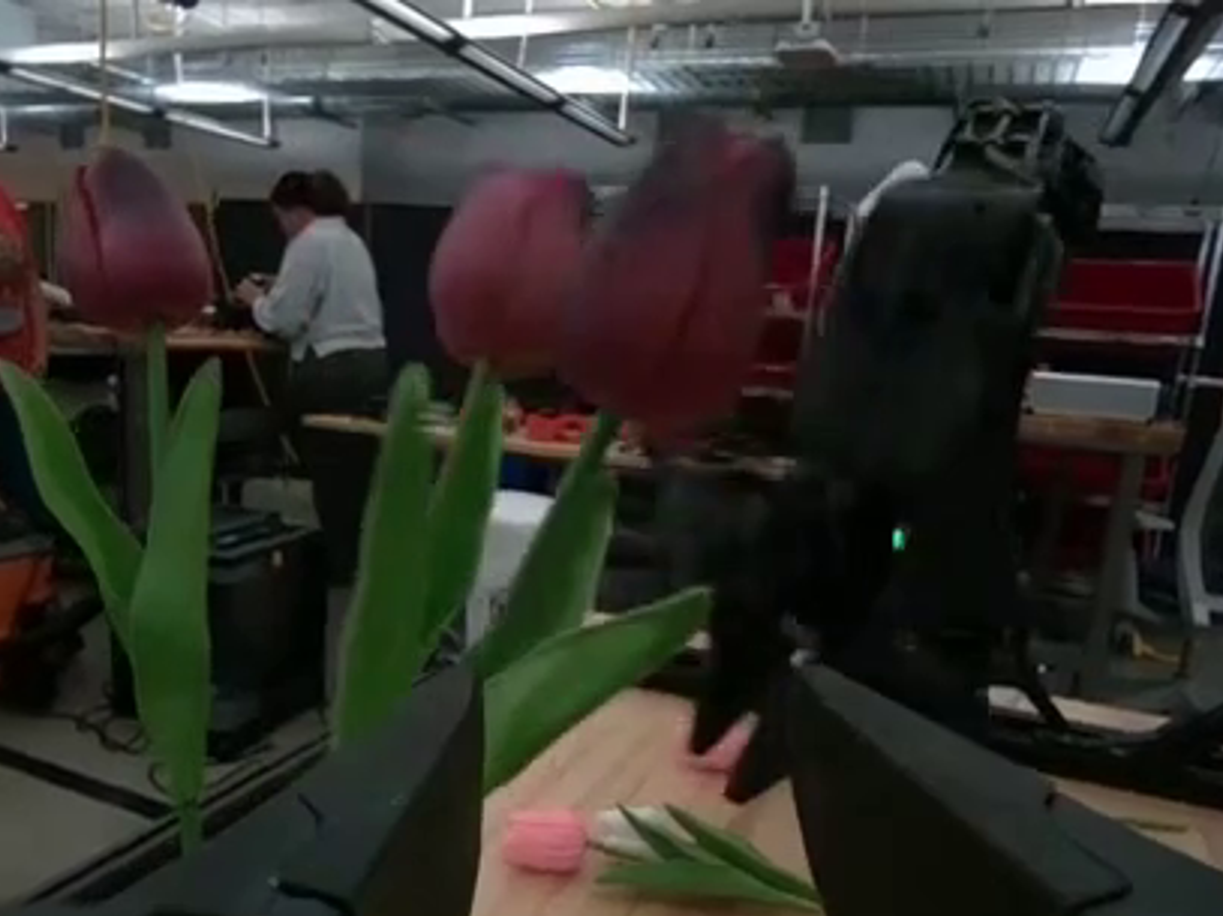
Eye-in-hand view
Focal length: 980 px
how wide would u say the pink bud @ (130, 256) is
Approx. 3.3 cm.
